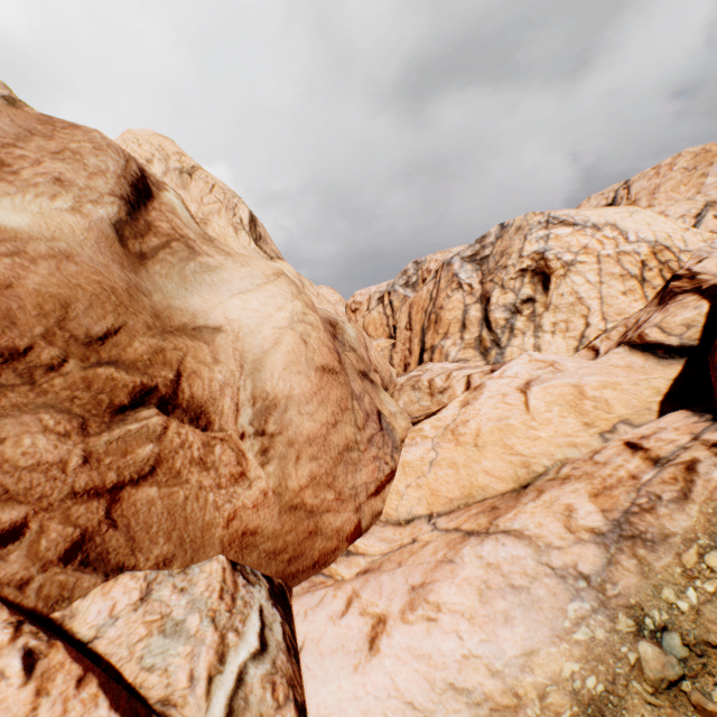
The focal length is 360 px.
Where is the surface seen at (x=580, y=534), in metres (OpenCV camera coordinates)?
(3.82, 3.03, 6.16)

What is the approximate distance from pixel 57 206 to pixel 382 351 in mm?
30143

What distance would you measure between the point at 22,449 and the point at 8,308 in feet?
6.39

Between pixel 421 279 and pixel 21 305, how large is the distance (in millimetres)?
36765

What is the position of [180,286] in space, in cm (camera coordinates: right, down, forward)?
(-375, -153, 758)

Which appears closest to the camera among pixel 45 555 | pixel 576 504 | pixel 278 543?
pixel 45 555

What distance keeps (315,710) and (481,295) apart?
22716 mm

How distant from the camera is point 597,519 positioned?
6.15m

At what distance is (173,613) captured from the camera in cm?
518

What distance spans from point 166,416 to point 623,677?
7.99m

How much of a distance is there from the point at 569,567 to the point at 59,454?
7.99 meters

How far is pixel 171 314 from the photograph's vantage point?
7.12 m

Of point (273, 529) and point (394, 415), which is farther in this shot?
point (394, 415)

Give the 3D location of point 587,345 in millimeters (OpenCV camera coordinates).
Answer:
(9157, -515, 14328)

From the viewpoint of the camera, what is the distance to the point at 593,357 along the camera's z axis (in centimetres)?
1354

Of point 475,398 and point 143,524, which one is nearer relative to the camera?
point 143,524

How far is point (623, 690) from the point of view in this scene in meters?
5.23

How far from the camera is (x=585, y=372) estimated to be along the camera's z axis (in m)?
10.7

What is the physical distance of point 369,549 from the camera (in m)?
8.73

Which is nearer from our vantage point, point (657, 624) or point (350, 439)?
point (657, 624)

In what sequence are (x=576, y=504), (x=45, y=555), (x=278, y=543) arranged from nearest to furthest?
(x=45, y=555) < (x=576, y=504) < (x=278, y=543)

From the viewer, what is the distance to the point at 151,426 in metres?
5.70

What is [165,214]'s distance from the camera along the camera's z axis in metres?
7.88
